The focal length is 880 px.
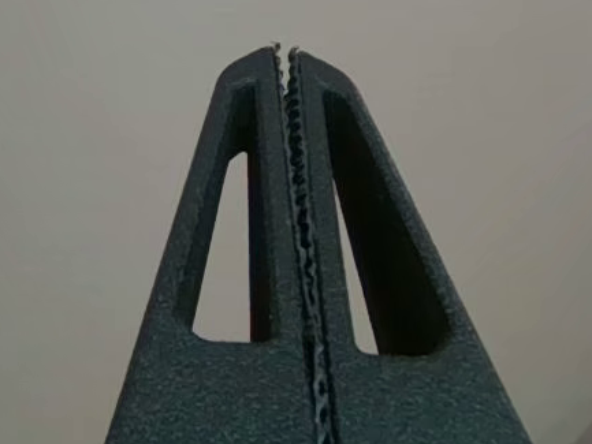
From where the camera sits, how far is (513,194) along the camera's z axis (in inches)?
25.07

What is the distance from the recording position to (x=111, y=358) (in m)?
0.72

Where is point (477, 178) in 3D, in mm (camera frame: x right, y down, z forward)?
(123, -32, 623)

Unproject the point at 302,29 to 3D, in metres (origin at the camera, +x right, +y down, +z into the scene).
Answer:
(0.004, -0.117, 0.526)

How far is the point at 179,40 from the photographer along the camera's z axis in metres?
0.52

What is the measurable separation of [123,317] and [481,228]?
278 millimetres

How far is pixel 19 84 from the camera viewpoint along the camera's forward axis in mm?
530

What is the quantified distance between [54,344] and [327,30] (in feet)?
1.14

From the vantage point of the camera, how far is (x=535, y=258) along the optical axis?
2.243 feet

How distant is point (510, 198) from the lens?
0.64m

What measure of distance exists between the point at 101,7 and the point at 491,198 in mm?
304

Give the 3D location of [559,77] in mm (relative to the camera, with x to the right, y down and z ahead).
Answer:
(165, -93, 571)

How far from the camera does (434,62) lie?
55.2 cm

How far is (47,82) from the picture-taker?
20.89 inches

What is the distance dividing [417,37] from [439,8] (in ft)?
0.07

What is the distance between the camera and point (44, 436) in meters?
0.78
